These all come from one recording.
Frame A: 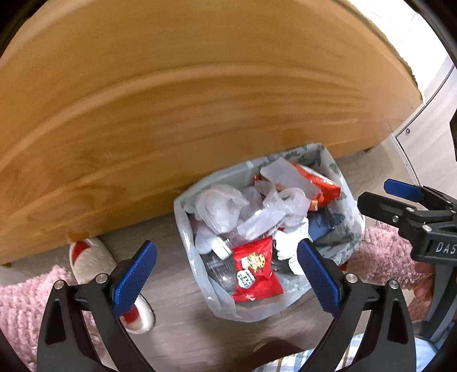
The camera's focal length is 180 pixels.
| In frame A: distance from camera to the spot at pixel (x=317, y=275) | 0.075 m |
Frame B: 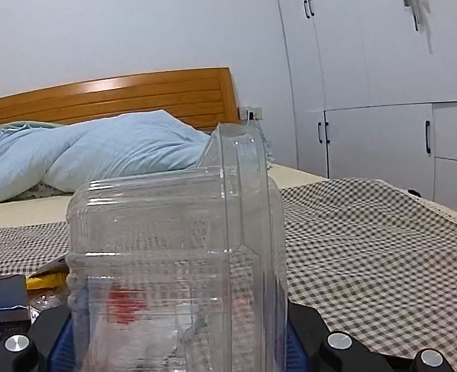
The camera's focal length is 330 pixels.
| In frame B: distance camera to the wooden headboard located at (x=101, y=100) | 1.825 m |
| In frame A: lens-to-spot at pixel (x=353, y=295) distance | 0.049 m |
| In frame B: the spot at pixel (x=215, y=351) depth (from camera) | 0.082 m |
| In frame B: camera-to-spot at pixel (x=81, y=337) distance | 0.082 m |
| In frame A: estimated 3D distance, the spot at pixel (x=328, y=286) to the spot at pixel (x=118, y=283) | 0.095 m |
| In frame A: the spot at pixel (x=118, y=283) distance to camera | 0.061 m |
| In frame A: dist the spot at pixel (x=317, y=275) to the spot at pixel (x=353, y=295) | 0.027 m |
